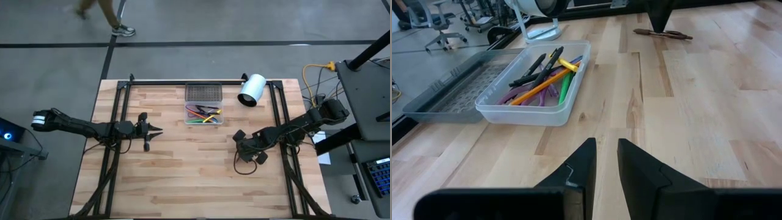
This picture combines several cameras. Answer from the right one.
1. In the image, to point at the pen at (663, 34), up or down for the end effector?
In the picture, up.
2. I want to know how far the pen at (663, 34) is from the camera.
I'd say 44.4 cm.
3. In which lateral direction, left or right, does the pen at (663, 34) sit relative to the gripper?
Right, no doubt.
